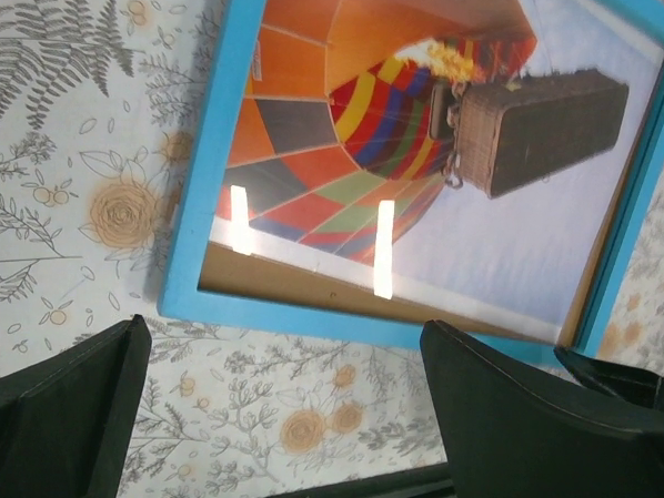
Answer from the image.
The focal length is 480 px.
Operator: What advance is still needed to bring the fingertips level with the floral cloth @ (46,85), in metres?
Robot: 0.174
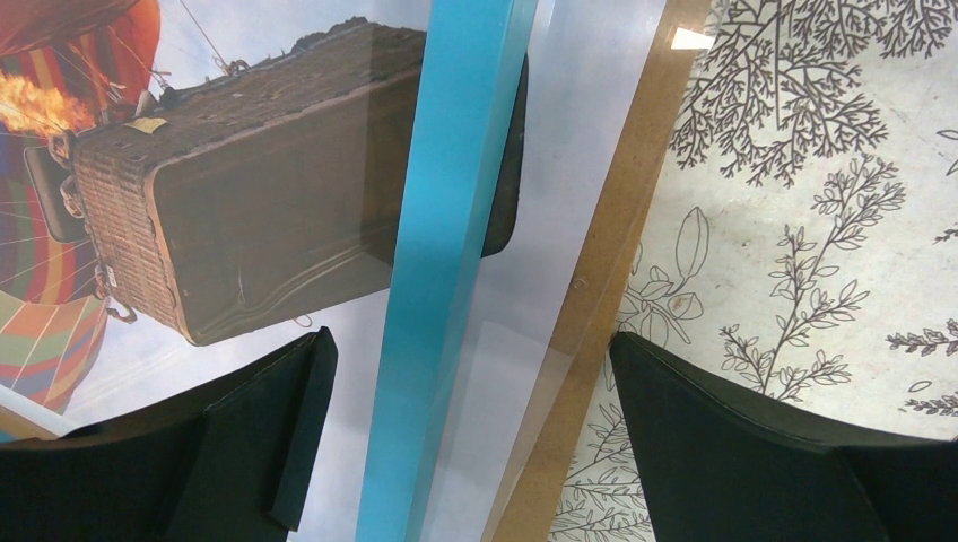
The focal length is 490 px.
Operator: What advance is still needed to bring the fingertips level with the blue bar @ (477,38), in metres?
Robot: 0.032
